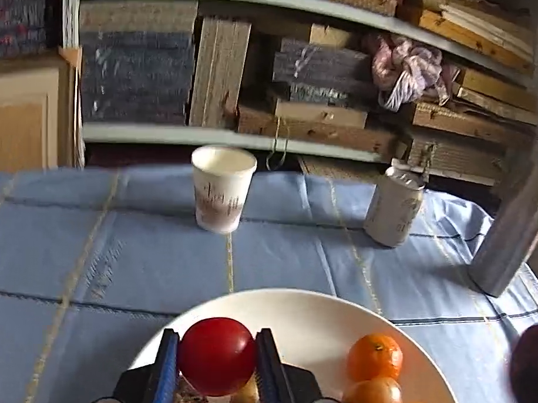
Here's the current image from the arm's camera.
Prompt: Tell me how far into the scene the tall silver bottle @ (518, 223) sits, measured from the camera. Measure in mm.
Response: 328

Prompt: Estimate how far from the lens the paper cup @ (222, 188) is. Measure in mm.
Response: 386

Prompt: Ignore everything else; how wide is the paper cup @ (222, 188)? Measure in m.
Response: 0.060

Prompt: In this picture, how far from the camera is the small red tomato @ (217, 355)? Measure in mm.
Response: 112

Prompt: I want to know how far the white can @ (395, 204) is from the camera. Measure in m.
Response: 0.403

